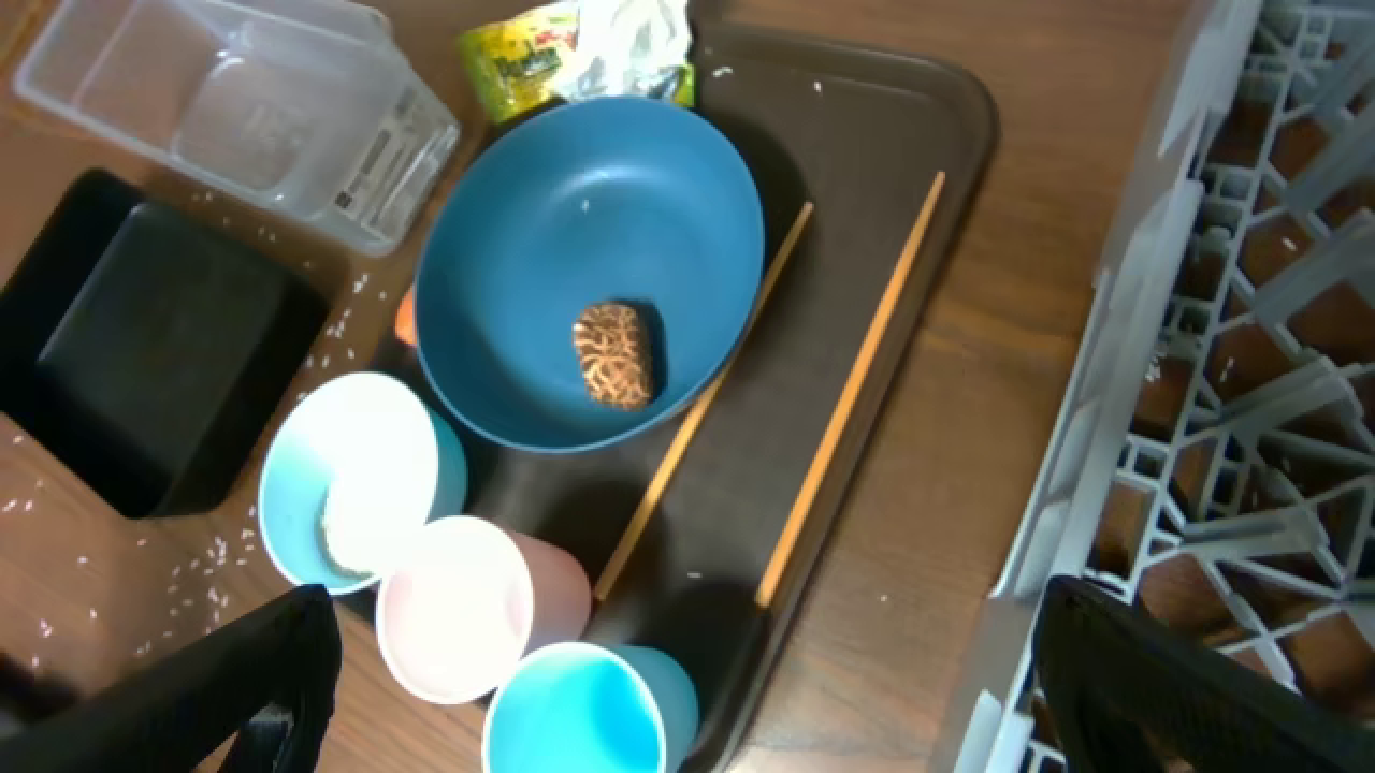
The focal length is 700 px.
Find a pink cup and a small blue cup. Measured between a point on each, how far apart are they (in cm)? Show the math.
Pink cup: at (484, 598), depth ≈ 30.0 cm
Small blue cup: at (594, 707), depth ≈ 30.5 cm
Offset in the image plane ≈ 6.8 cm
Depth offset = 30.5 − 30.0 = 0.5 cm
Total distance = √(offset in the image plane² + depth offset²) = √(6.8² + 0.5²) = 6.8 cm
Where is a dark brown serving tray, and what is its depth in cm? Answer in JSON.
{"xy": [847, 119], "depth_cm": 39.3}
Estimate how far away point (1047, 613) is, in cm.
9.0
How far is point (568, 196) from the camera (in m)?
0.43
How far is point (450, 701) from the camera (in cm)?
28.2
